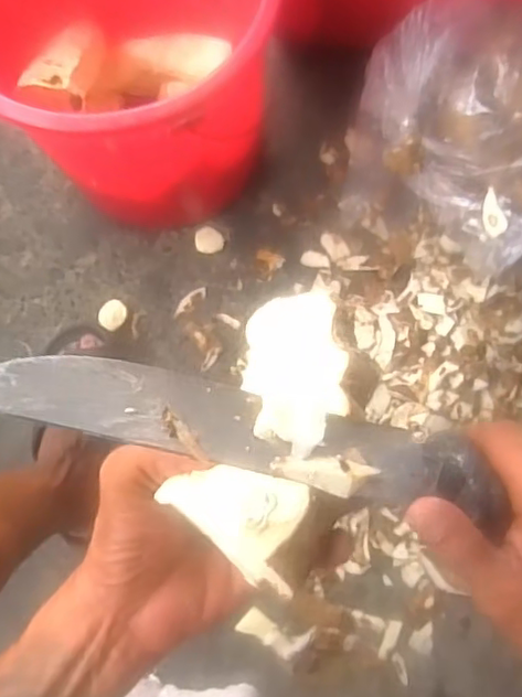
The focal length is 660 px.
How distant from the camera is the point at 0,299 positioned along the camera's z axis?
83.1cm

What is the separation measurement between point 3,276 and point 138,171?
233 millimetres

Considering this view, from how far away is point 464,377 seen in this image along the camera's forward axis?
0.73m

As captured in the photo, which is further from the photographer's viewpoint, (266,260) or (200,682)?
(266,260)

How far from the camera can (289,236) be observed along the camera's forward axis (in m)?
0.83

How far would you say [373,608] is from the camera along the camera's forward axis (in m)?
0.71

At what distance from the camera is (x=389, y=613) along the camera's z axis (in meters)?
0.71

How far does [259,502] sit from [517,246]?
50.1cm

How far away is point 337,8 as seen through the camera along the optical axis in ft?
2.54

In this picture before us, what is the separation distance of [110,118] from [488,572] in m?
0.48

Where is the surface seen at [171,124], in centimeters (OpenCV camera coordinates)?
(-7.5, -19.3, 58.2)

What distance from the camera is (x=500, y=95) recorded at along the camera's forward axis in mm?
639

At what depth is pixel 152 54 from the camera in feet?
2.61

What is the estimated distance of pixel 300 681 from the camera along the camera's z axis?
0.70m

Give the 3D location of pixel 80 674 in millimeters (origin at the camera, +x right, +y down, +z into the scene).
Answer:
(-78, 143, 298)

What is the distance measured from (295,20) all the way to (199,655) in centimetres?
72.3

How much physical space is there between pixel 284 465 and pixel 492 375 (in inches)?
22.65

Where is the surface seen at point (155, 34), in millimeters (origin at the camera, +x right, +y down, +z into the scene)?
(-123, -373, 808)

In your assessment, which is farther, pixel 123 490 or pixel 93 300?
pixel 93 300

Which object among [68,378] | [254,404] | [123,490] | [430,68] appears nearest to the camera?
[68,378]

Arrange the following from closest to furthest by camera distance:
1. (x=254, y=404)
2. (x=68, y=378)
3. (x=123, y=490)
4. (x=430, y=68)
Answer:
(x=68, y=378), (x=254, y=404), (x=123, y=490), (x=430, y=68)

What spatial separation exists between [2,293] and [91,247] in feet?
0.38

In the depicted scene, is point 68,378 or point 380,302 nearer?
point 68,378
